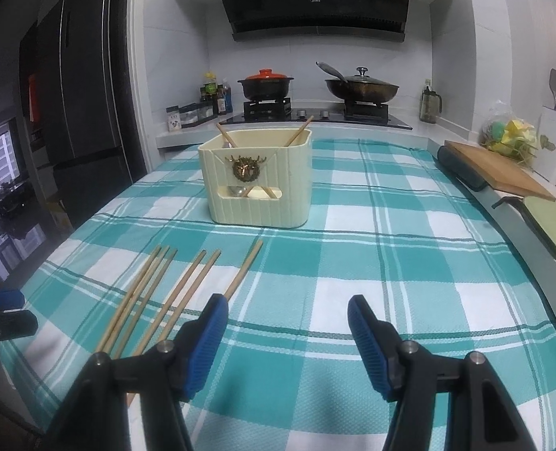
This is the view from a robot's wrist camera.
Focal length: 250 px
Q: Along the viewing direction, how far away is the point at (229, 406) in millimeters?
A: 154 mm.
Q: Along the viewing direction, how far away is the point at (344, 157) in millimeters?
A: 632 mm.
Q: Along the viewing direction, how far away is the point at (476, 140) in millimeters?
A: 667 mm.
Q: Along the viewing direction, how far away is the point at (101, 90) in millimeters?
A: 722 mm.
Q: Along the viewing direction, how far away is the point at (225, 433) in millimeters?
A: 133 mm.
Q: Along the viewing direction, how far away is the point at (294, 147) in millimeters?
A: 299 mm.
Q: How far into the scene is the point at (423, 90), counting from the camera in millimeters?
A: 1000 mm.
